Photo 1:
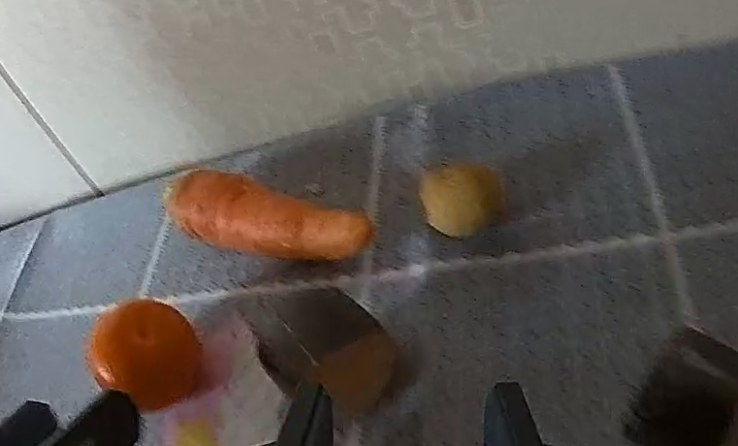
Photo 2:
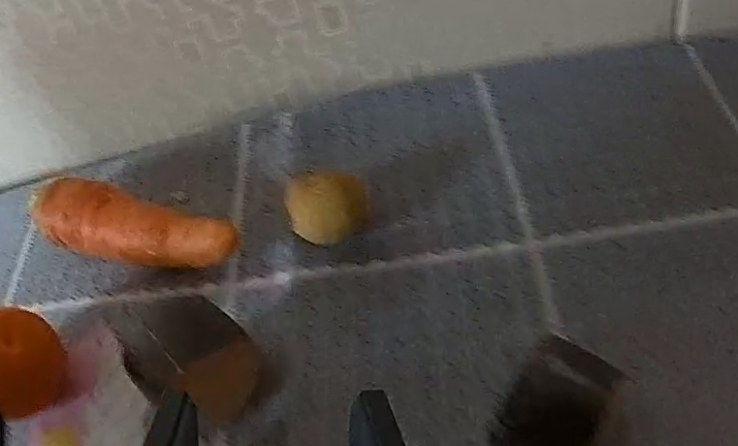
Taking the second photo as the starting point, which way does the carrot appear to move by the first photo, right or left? right
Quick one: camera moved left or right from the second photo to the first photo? left
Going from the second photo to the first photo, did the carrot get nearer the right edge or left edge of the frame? right edge
